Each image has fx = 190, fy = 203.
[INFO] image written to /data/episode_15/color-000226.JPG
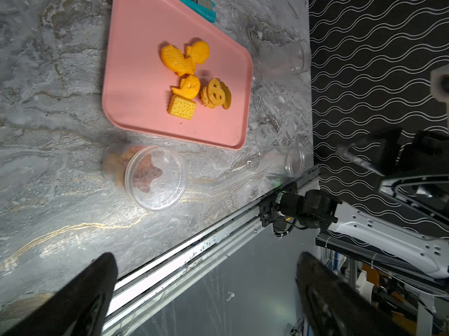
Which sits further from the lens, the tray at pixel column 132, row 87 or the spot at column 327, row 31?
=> spot at column 327, row 31
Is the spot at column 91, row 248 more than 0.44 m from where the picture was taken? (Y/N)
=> N
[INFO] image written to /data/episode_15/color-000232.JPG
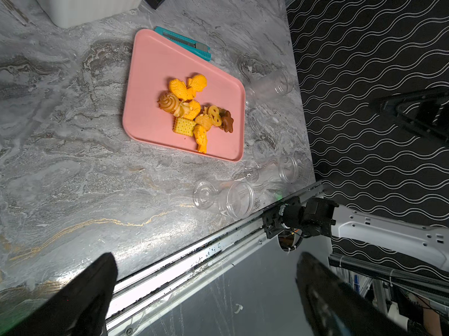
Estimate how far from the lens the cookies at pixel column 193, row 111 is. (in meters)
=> 0.402
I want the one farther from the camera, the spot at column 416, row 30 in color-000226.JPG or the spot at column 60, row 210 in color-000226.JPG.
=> spot at column 416, row 30 in color-000226.JPG
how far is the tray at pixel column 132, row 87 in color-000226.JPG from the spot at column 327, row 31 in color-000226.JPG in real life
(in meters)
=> 0.717
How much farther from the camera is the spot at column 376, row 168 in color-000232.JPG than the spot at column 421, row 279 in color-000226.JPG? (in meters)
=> 0.259
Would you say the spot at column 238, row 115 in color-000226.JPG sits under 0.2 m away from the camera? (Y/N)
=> N
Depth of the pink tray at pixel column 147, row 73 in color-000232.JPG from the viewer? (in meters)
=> 0.355
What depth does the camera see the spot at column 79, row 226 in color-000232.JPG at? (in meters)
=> 0.275
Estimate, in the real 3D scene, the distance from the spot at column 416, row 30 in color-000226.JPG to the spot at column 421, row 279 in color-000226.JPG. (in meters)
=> 0.580
